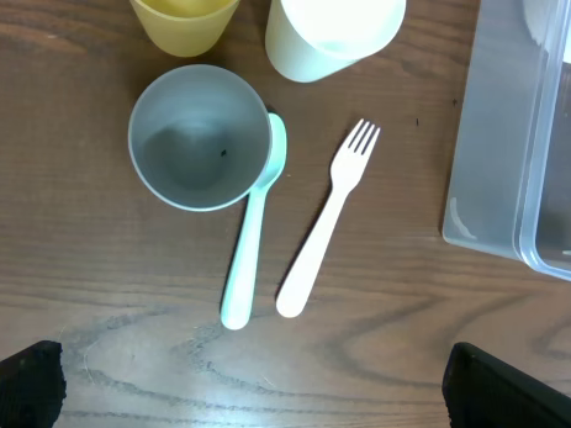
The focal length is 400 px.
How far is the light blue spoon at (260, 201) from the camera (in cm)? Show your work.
Real span ≈ 16.0 cm
Edge pixels: (231, 329), (279, 118)
Apparent span = √((279 - 231)² + (329 - 118)²) = 216 px
Distance from the camera = focal length × real span / apparent span = 400 × 16.0 / 216 = 29.6 cm
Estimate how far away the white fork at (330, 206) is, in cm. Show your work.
Real span ≈ 16.5 cm
Edge pixels: (284, 316), (367, 121)
Apparent span = √((367 - 284)² + (316 - 121)²) = 212 px
Distance from the camera = focal length × real span / apparent span = 400 × 16.5 / 212 = 31.1 cm
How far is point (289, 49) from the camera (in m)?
0.250
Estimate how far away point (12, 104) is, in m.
0.273
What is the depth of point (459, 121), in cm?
33.1
